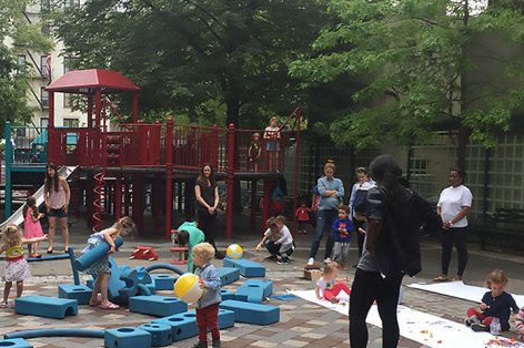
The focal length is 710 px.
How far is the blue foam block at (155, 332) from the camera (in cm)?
668.0
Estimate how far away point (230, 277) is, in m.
10.547
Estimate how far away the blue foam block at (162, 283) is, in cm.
987.5
